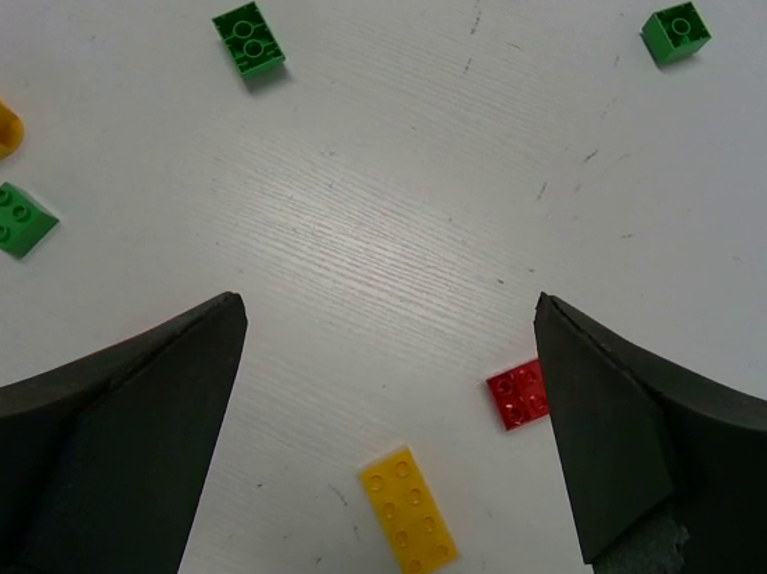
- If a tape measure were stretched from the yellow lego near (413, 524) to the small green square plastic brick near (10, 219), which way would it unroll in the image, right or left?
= left
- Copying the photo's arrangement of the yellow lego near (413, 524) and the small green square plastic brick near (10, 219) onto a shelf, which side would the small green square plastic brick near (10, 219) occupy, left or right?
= left
